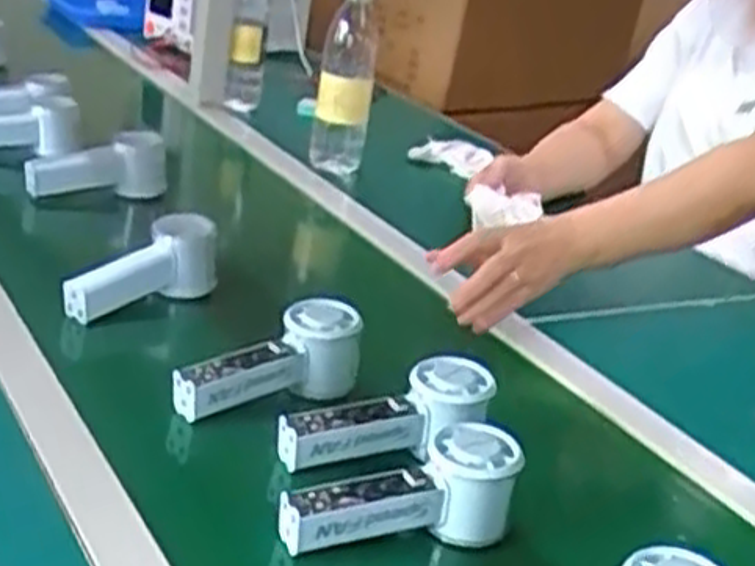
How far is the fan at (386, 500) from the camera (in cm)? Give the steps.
Endpoints: (280, 496), (515, 485)
Real size ~ 14.4 cm
Size in pixels = sqrt((515 - 280)**2 + (496 - 485)**2) = 235 px
Focal length ~ 1070 px
Depth = focal length * real size / size in pixels = 1070 * 14.4 / 235 = 65.6 cm
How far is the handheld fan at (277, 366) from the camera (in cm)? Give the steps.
Endpoints: (172, 372), (361, 341)
Real size ~ 14.0 cm
Size in pixels = sqrt((361 - 172)**2 + (372 - 341)**2) = 192 px
Depth = focal length * real size / size in pixels = 1070 * 14.0 / 192 = 78.0 cm
